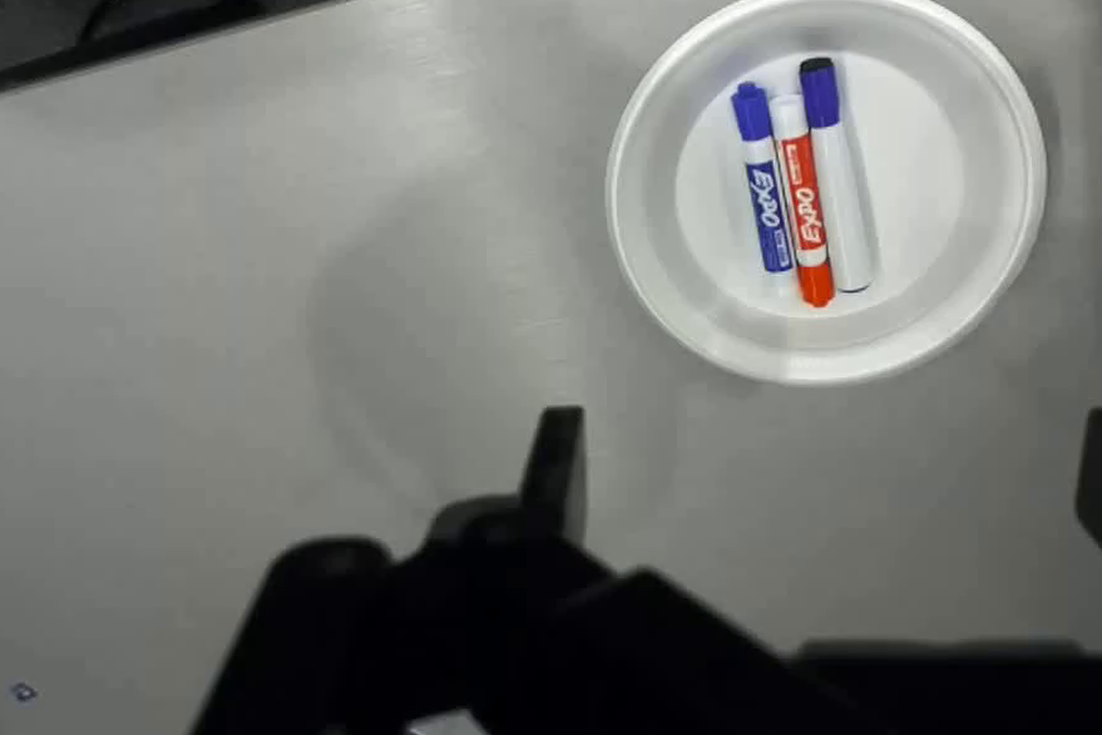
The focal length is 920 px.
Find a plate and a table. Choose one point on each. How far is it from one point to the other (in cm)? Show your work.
Plate: pixel (939, 195), depth: about 49.2 cm
Table: pixel (158, 304), depth: about 57.2 cm
Difference across the image: about 46.4 cm
Depth difference = 57.2 - 49.2 = 8.0 cm
Distance = sqrt(difference across the image^2 + depth difference^2) = sqrt(46.4^2 + 8.0^2) = 47.1 cm
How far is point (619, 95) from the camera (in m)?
0.485
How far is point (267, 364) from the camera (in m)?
0.590
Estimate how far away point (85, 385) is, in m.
0.610
